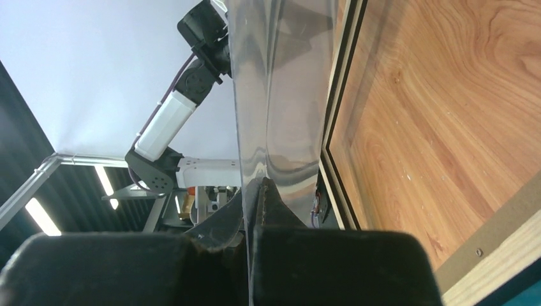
Compared with the spot at x=361, y=53, the spot at x=97, y=222 is farther from the lens by 3116 mm.
The spot at x=78, y=38 appears at a camera distance of 752 mm.
Between the spot at x=53, y=57 and the spot at x=355, y=181, the lens is nearest to the spot at x=355, y=181.
The distance separating the spot at x=361, y=53 and the spot at x=97, y=222 is roughly 4080 mm.
Along the camera's viewing axis, the spot at x=452, y=109 is 232 mm out.
